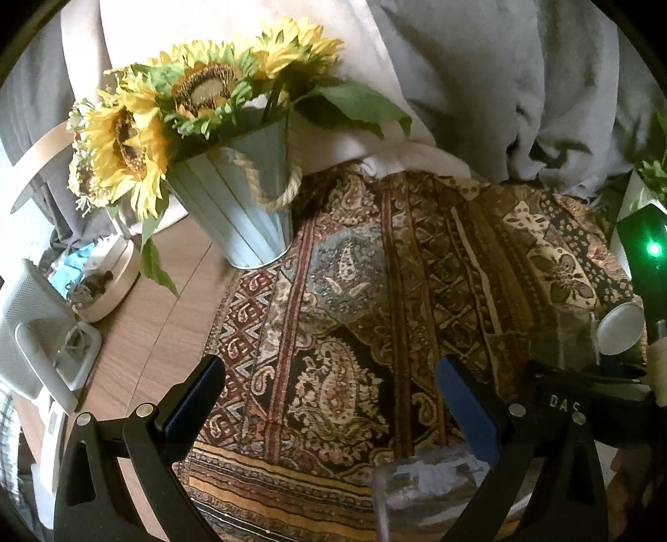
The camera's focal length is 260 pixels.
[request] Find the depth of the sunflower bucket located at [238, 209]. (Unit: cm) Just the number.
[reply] 22.3
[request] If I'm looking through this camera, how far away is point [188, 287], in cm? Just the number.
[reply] 30.0
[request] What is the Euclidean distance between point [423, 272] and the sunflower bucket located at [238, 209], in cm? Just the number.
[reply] 19.6
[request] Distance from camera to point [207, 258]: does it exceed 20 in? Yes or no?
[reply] No
